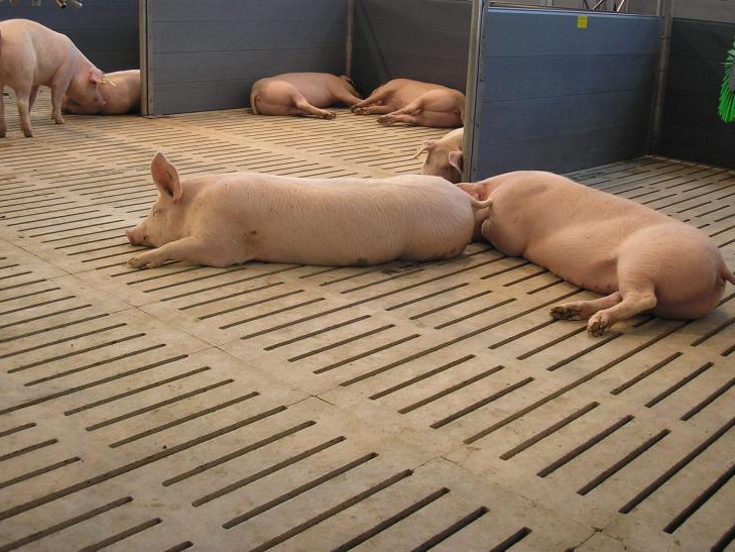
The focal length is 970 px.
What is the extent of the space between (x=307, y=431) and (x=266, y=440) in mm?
140

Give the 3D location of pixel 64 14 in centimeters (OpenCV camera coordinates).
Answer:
(-331, -284, 1060)

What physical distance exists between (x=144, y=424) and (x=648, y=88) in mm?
6014

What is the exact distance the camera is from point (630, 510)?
2.69 meters

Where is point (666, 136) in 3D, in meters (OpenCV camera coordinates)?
(2.47, -1.15, 8.02)

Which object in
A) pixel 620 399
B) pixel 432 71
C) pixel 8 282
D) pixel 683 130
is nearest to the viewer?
pixel 620 399

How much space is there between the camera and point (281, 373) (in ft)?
11.4

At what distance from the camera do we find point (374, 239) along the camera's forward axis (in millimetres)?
4629

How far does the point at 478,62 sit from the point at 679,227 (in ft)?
8.05

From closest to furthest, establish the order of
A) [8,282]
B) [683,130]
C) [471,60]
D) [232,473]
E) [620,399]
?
1. [232,473]
2. [620,399]
3. [8,282]
4. [471,60]
5. [683,130]

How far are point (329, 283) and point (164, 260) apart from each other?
81 centimetres

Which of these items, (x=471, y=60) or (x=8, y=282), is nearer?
(x=8, y=282)

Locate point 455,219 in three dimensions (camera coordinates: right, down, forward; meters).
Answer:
(0.43, -0.28, 4.82)

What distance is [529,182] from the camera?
4901 mm

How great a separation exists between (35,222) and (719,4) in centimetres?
730

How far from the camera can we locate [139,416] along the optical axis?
3126 millimetres

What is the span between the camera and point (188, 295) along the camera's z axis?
4.26 metres

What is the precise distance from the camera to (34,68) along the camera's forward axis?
7641 millimetres

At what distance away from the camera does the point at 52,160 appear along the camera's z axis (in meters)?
6.82

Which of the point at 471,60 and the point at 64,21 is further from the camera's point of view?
the point at 64,21

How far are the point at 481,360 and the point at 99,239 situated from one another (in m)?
2.31

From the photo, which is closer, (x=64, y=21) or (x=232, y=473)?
(x=232, y=473)

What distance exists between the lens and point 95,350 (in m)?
3.63
